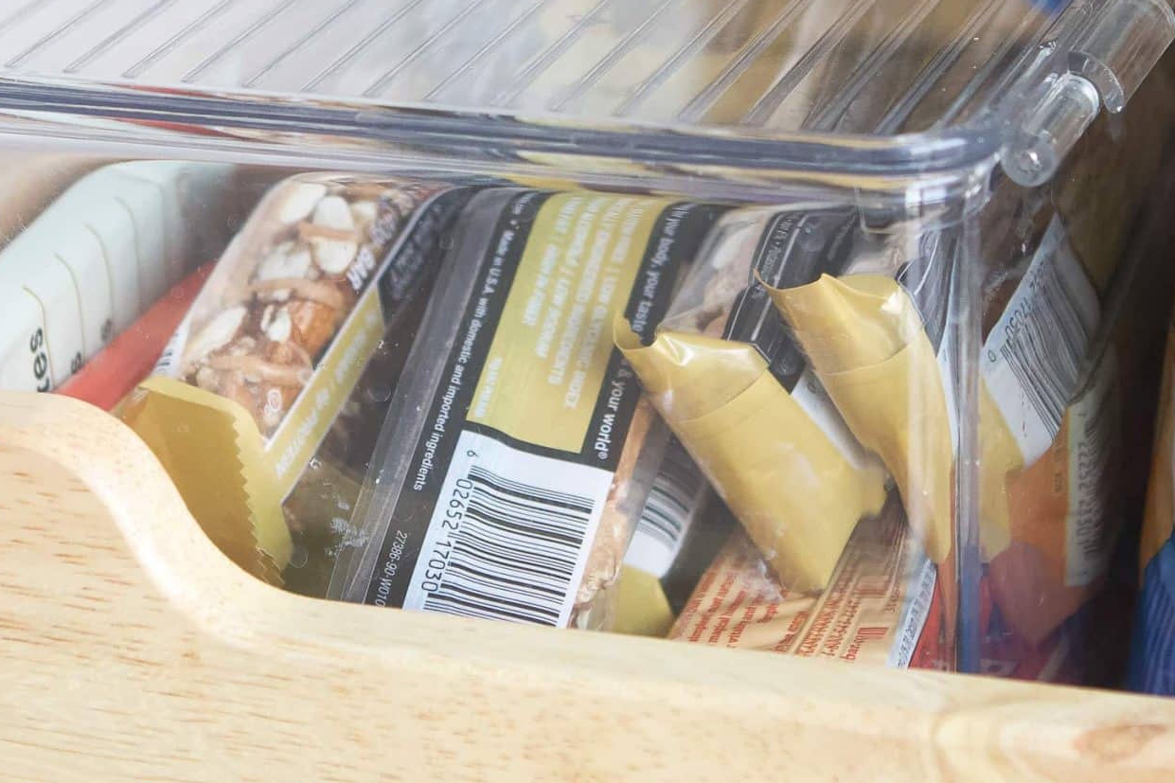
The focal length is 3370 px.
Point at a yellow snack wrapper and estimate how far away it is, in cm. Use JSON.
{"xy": [901, 401], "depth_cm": 52.0}
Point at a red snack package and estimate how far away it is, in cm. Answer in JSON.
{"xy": [135, 347], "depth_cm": 56.7}
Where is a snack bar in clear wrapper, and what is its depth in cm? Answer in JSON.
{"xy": [525, 412], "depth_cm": 53.9}
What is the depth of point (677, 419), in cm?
53.1
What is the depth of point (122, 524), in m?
0.51
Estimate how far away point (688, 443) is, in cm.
53.2
